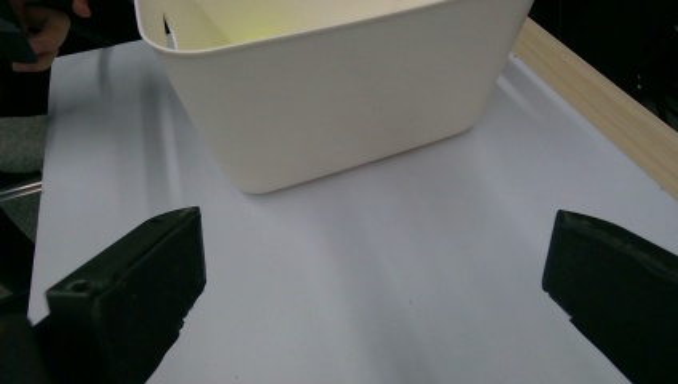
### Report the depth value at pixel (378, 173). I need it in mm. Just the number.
312

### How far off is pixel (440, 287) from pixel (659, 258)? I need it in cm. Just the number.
20.0

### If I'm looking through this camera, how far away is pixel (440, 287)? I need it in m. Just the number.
0.253

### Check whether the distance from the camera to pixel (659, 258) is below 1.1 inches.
no

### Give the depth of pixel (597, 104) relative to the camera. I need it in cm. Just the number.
38.5

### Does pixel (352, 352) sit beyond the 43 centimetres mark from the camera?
no

